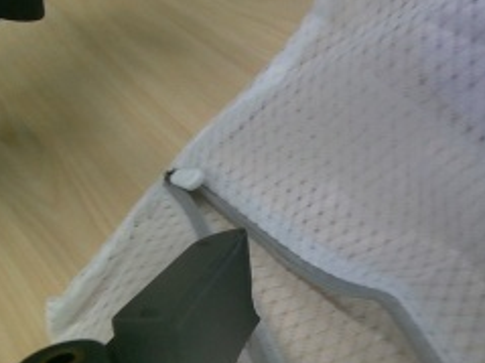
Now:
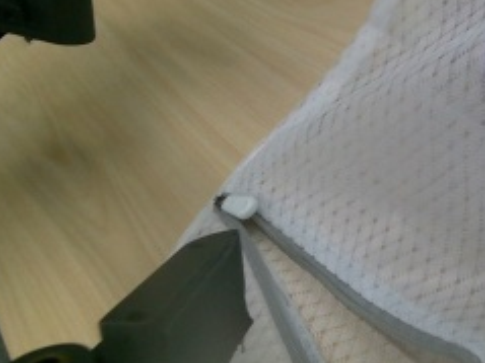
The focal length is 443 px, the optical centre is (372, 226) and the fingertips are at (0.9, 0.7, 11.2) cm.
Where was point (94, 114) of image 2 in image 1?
[47, 98]
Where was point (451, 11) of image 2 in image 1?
[386, 1]
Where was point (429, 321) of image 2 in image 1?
[357, 272]
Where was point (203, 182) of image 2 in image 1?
[154, 160]
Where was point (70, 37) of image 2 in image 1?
[19, 13]
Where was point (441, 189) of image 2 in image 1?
[372, 158]
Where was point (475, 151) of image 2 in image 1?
[400, 120]
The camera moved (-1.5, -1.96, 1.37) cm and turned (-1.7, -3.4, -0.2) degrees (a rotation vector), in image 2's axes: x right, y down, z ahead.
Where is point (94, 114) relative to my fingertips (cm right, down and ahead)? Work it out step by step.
Match in image 1: (47, 98)
Lens distortion: small
Without the rotation = (47, 98) rotated by (1.7, 3.4, 0.2) degrees = (84, 88)
Parallax in y = 88 - 114 = -26 px
Pixels from centre = 88 - 226 = -138 px
Depth = (focal length * move down - pixels from centre * move ahead) / parallax = (443 * (-1.96) - (-138) * 1.37) / (-26) = (-868.28 - (-189.06)) / (-26) = -679.22 / (-26) = 26.1 cm
Right of the camera: about -16.6 cm
Down from the camera: about -6.7 cm
From the fingertips = (right, down, depth) - fingertips = (-16.6, -6.7, 26.1) - (0.9, 0.7, 11.2) = (-17.5, -7.4, 14.9) cm
If I closed now, would that point be between the fingertips? no
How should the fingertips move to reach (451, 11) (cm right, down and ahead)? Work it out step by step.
Match in image 1: (386, 1)
Lens distortion: small
Without the rotation = (386, 1) rotated by (1.7, 3.4, 0.2) degrees = (414, -17)
Parallax in x = 414 - 451 = -37 px
Pixels from centre = 414 - 372 = 42 px
Depth = (focal length * move right - pixels from centre * move ahead) / parallax = (443 * (-1.5) - 42 * 1.37) / (-37) = (-664.5 - 57.54) / (-37) = -722.04 / (-37) = 19.5 cm
Right of the camera = (x - centre x) * depth / focal length = (451 - 372) * 19.5 / 443 = 3.5 cm
Down from the camera = (y - centre y) * depth / focal length = (11 - 226) * 19.5 / 443 = -9.5 cm
From the fingertips = (right, down, depth) - fingertips = (3.5, -9.5, 19.5) - (0.9, 0.7, 11.2) = (2.6, -10.2, 8.3) cm
If I closed now, would that point be between the fingertips? no
